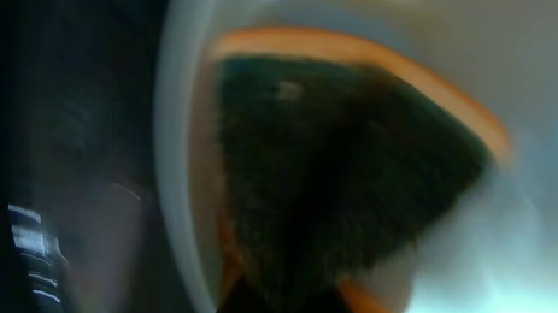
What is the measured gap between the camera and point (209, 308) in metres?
0.114

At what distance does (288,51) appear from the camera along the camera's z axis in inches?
3.74

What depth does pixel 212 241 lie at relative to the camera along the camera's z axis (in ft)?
0.354

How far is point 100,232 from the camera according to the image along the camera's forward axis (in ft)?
0.374

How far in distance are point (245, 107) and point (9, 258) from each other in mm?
89

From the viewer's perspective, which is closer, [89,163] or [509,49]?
[509,49]

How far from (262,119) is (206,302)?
0.056 meters

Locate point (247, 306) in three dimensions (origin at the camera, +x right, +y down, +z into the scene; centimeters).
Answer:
(-0.5, 2.6, 7.0)

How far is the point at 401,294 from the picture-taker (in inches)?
4.09

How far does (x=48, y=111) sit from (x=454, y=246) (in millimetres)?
114

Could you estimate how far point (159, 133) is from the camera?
0.104 m

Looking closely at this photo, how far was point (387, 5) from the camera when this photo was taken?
0.090 meters

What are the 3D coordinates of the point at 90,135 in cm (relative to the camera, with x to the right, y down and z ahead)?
(-5.2, -0.6, 10.7)

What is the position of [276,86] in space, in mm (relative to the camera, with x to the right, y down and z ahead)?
(-1, -18, 97)

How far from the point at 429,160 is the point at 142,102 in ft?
0.245

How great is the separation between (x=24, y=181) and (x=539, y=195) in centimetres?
13.9

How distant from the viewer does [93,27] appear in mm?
98

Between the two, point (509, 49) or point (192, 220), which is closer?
point (509, 49)

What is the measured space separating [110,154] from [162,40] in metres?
0.035

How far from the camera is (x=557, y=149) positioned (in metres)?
0.092
